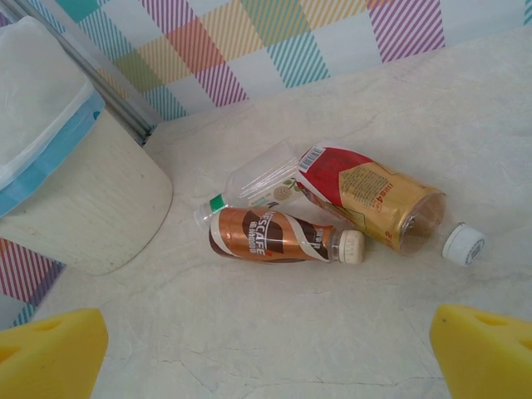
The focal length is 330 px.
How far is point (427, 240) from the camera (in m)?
0.302
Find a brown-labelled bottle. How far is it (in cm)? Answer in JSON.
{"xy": [275, 235], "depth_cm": 32.9}
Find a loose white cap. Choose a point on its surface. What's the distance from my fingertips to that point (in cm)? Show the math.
Where the fingertips would meet: pixel (267, 323), depth ≈ 9.3 cm
Loose white cap: pixel (464, 243), depth ≈ 24.2 cm
Forward = object depth − fingertip depth = 24.2 − 9.3 = 14.9 cm
Right of the fingertips ≈ 14.9 cm
Down from the fingertips ≈ -0.3 cm
Distance = √(forward² + right² + down²) = √(14.9² + 14.9² + (-0.3)²) = 21.1 cm
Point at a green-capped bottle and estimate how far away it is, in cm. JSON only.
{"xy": [249, 184], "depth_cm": 39.2}
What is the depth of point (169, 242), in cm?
49.4
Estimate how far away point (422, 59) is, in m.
0.458
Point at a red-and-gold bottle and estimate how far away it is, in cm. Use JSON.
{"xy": [373, 194], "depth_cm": 28.3}
